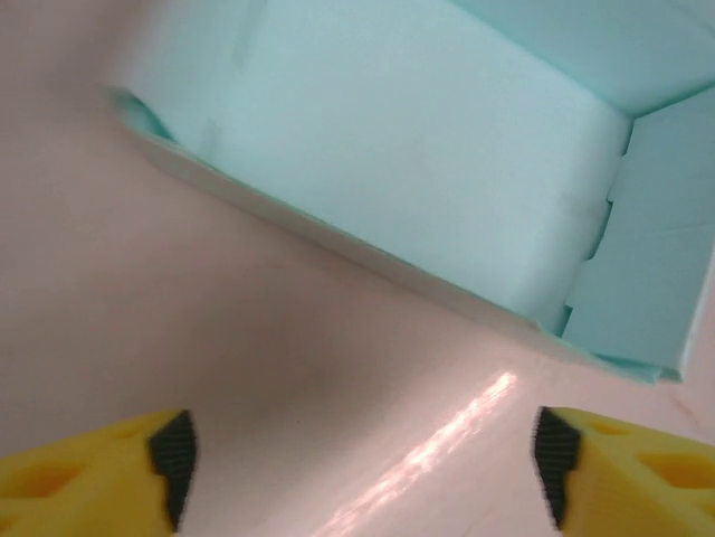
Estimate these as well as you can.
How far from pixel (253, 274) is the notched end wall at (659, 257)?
5.1 inches

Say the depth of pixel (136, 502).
2.9 inches

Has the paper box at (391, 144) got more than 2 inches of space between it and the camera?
Yes

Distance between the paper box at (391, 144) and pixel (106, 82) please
3.4 inches

